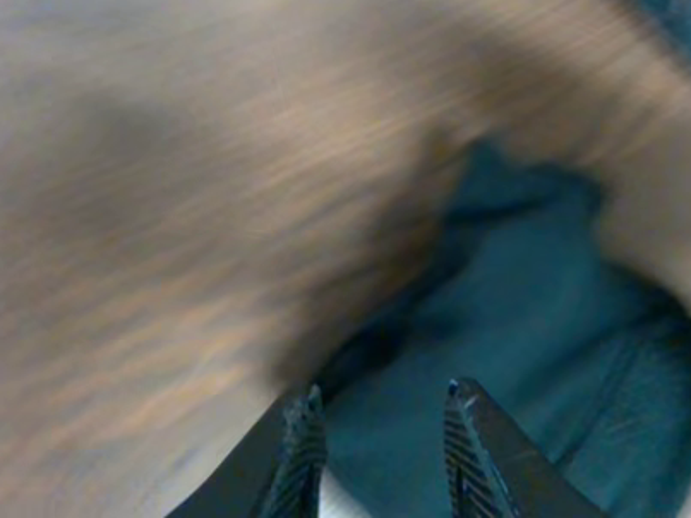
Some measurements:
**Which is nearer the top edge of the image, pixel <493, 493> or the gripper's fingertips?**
the gripper's fingertips

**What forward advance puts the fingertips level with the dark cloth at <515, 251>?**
17.3 centimeters

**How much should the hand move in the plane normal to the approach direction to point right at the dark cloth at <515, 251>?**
6.6 centimeters right, 7.0 centimeters down

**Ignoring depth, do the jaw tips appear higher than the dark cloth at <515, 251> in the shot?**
no

